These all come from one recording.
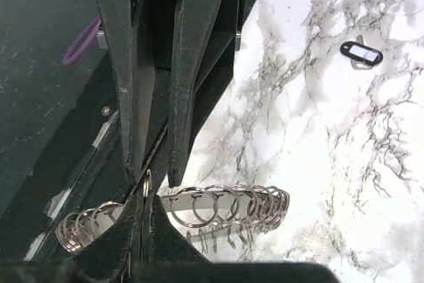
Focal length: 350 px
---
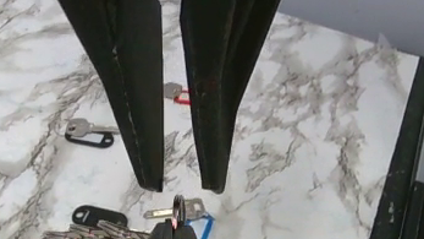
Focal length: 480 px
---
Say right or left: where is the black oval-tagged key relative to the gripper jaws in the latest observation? left
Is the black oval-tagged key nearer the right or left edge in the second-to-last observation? right
